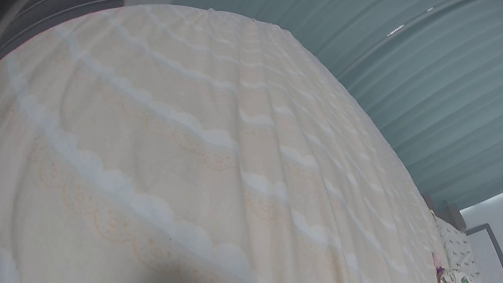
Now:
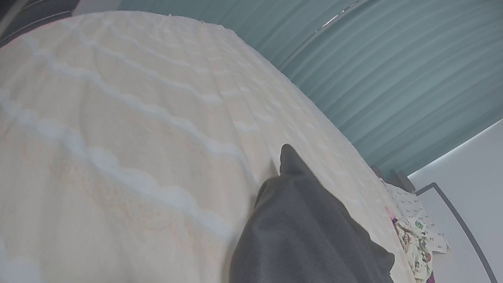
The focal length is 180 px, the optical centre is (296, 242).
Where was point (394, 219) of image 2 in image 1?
[440, 270]
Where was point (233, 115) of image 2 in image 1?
[247, 167]
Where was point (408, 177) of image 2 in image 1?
[460, 212]
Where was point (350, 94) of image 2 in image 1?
[412, 113]
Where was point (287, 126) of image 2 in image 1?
[333, 166]
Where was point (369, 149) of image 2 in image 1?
[424, 176]
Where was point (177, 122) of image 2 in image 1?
[139, 208]
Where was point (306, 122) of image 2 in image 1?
[361, 151]
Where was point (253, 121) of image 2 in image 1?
[280, 171]
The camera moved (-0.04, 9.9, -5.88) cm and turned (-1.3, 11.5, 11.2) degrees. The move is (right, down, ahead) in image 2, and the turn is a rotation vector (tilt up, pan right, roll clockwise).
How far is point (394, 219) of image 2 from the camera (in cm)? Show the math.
In image 1: (440, 270)
Lens distortion: too large to triangulate
Depth ~ 78.3 cm
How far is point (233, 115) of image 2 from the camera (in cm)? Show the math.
In image 1: (247, 167)
Lens distortion: too large to triangulate
Depth ~ 17.8 cm
